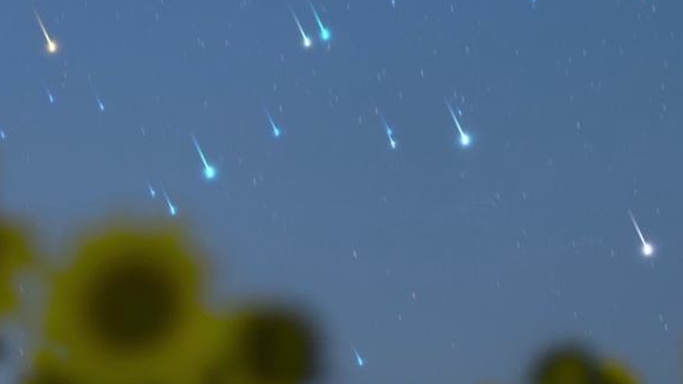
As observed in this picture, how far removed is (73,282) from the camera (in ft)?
4.16

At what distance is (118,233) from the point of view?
1325mm

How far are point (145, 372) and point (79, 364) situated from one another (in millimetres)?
59

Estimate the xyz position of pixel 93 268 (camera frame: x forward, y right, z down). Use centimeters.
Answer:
(131, -22, 7)

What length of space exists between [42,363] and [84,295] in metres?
0.07

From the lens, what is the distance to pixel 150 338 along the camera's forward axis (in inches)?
50.0

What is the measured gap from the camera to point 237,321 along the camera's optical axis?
1.31m

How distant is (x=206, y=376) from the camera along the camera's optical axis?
1.28 m

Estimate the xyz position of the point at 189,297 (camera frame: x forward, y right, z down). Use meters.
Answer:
(1.31, -0.14, 0.10)

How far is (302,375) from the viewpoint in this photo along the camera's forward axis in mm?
1319

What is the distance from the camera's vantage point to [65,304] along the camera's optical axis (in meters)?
1.24

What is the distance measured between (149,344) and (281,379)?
0.13 m

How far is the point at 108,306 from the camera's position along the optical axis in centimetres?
128

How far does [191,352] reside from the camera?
126cm

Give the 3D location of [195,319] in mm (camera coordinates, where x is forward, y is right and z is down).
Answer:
(1284, -130, 113)
